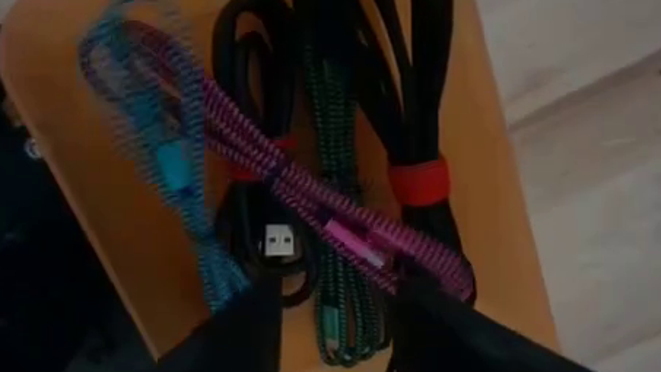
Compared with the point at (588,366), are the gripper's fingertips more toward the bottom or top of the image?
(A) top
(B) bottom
(A) top
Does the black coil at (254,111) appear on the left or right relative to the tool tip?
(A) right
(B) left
(B) left
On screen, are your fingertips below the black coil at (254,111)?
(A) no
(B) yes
(B) yes
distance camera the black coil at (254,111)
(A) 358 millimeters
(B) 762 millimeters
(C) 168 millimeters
(C) 168 millimeters
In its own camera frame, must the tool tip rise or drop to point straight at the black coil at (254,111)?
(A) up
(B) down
(A) up
